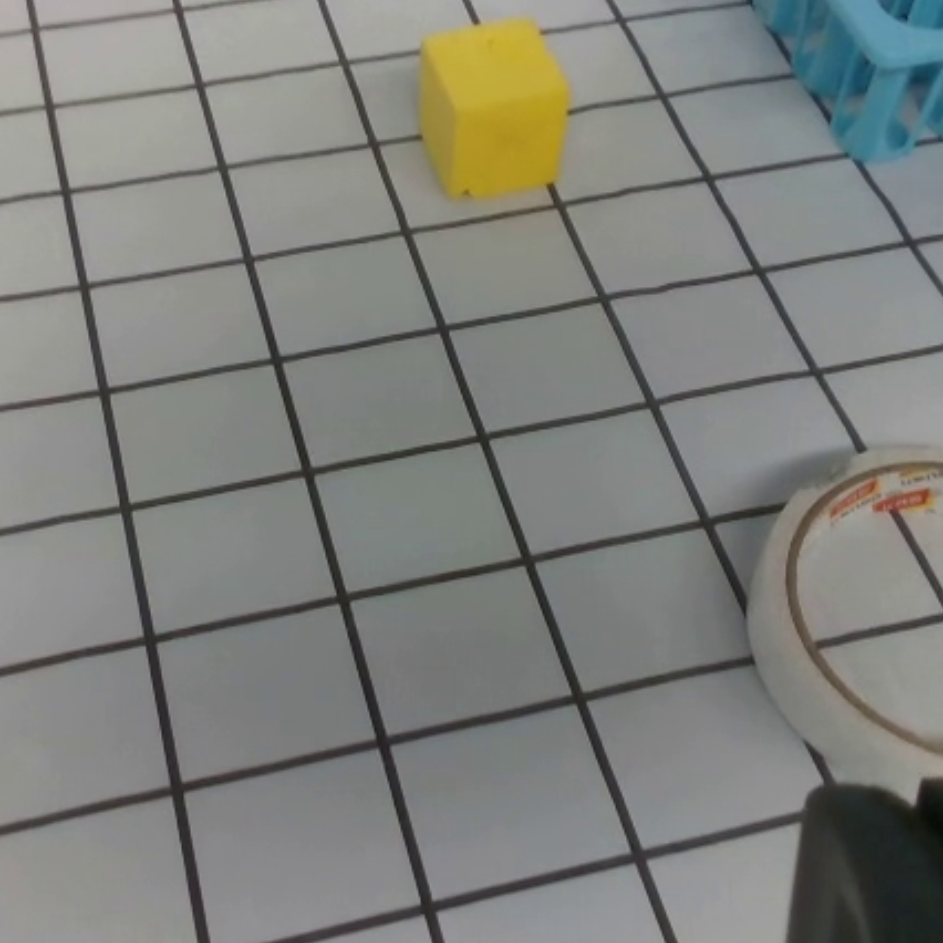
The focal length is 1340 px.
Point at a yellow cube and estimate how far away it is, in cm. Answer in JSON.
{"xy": [490, 80], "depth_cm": 41.9}
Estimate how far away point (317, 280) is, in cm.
42.1
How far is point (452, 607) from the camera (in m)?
0.354
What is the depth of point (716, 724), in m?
0.336
